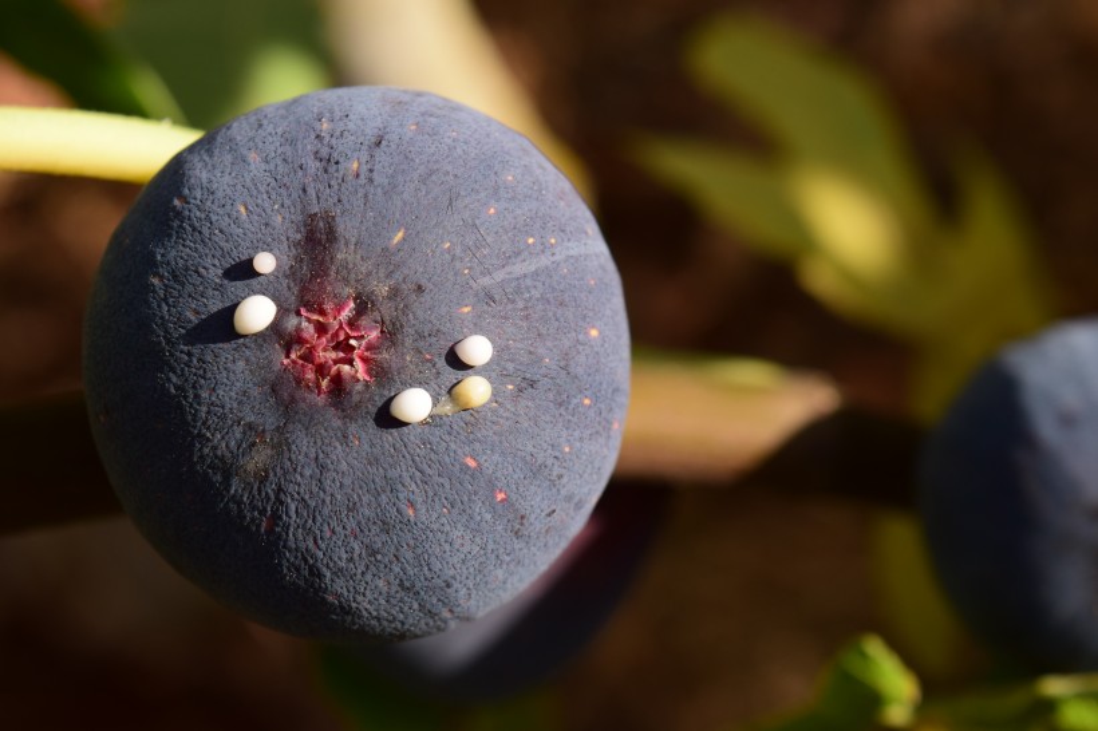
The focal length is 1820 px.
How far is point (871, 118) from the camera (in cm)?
27.0
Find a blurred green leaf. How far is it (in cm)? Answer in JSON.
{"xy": [857, 206], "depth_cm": 26.4}
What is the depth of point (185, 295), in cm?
14.3
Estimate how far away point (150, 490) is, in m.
0.145
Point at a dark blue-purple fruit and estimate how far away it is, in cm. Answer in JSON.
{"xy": [342, 358], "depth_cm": 14.4}
